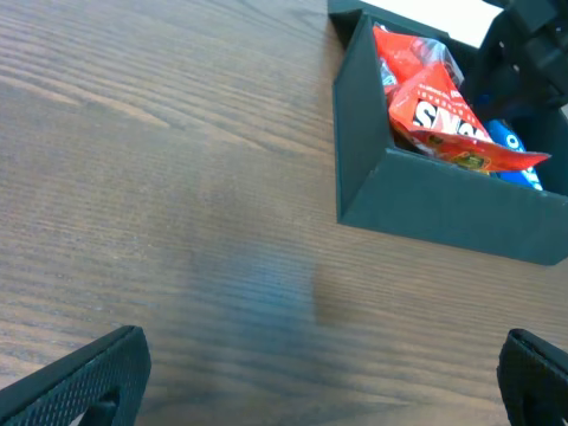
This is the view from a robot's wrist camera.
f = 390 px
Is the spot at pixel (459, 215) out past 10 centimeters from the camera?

yes

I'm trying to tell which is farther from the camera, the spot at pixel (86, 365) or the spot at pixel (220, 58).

the spot at pixel (220, 58)

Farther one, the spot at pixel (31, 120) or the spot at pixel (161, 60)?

the spot at pixel (161, 60)

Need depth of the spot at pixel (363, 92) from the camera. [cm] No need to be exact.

30 centimeters

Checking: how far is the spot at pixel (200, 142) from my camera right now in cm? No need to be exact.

30 centimeters

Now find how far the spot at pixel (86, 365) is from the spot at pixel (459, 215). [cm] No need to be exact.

25 centimeters

